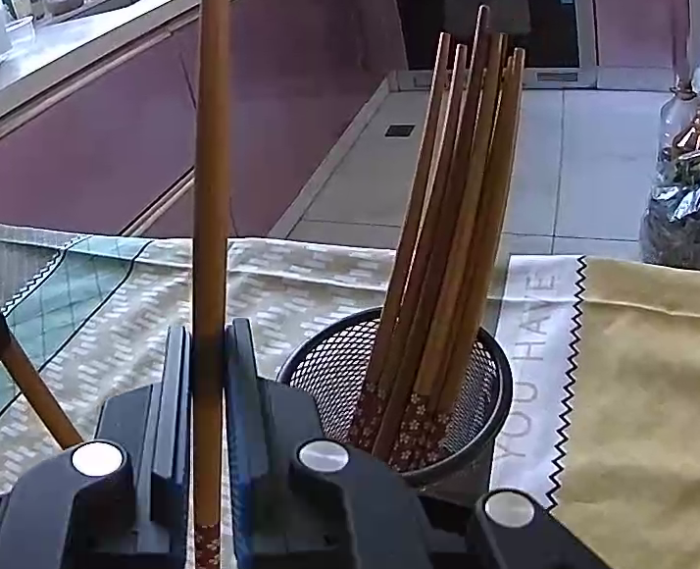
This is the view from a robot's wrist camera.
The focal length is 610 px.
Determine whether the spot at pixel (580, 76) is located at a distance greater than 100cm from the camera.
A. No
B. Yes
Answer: B. Yes
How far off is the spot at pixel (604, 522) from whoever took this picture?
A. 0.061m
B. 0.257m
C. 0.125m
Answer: B. 0.257m
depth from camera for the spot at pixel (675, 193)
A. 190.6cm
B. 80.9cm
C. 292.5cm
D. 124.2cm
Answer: D. 124.2cm
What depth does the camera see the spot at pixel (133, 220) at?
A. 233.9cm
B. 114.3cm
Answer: B. 114.3cm
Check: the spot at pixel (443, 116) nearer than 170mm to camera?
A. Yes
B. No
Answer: B. No
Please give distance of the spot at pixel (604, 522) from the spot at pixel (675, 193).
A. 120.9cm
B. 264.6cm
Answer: A. 120.9cm
